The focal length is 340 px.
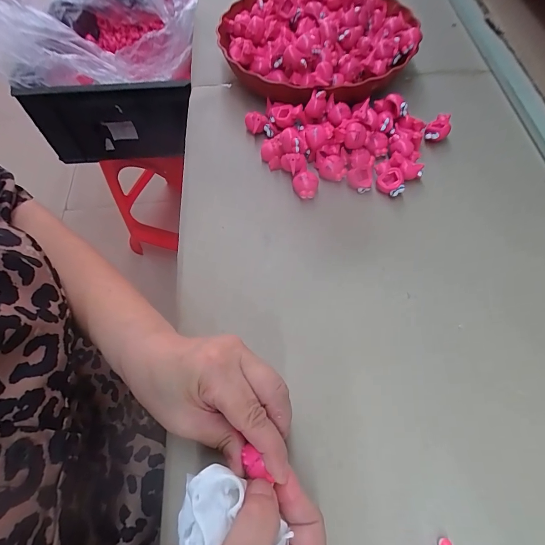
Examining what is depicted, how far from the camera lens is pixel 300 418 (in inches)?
9.73

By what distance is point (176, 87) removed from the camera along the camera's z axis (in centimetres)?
59.9

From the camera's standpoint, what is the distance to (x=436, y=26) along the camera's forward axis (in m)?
0.497

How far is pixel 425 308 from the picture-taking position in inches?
11.51

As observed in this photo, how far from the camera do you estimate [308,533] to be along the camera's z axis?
0.622 ft

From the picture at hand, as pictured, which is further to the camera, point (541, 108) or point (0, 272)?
point (541, 108)

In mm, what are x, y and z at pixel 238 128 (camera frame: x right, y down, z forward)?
(-41, -171, 404)

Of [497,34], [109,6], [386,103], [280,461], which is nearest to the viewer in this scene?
[280,461]

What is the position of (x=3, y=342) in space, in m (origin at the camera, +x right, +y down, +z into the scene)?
(-0.135, 0.035, 0.171)

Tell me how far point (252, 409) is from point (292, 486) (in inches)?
2.07

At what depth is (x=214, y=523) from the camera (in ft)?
0.562

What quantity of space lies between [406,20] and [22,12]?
747mm

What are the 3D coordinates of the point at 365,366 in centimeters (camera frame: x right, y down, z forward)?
(7.3, 7.4, 26.7)

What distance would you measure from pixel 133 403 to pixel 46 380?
162mm

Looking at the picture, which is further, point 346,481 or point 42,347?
point 346,481

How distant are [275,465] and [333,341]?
4.31 inches

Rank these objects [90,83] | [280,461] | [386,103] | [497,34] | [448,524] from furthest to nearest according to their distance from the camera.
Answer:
[90,83], [497,34], [386,103], [448,524], [280,461]

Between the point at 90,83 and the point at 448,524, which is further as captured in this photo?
the point at 90,83

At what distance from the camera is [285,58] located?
368 mm

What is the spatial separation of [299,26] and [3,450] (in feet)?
1.546

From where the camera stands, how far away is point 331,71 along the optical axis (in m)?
0.373

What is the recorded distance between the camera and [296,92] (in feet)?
1.236

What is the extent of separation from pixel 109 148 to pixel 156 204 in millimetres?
608
